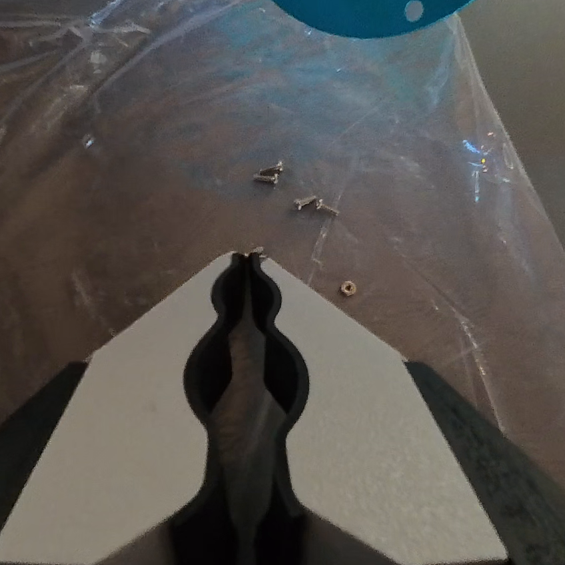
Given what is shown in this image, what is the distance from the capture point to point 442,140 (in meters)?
0.176

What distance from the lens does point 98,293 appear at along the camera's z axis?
0.477 feet

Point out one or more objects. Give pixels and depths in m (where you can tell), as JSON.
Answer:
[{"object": "small screw", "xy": [254, 251]}, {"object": "clear plastic bag", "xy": [98, 92]}, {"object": "small nut", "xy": [346, 287], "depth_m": 0.157}]

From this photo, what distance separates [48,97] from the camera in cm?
16.1

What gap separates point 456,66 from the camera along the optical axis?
186mm

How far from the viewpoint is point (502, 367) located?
0.157 metres

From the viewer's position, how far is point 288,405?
0.338 feet

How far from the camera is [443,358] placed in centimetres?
15.5
